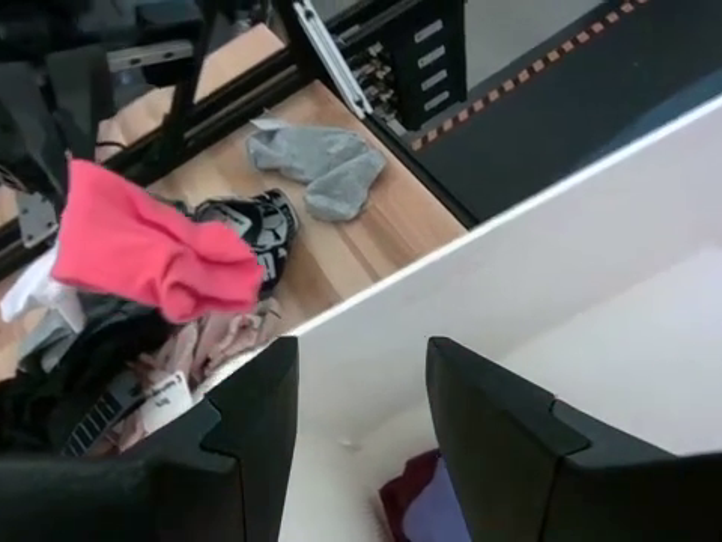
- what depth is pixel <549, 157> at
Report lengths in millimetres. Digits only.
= 1487
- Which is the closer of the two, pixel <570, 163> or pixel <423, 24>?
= pixel <423, 24>
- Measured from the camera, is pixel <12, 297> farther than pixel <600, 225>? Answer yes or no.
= yes
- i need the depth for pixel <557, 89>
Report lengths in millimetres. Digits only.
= 1613
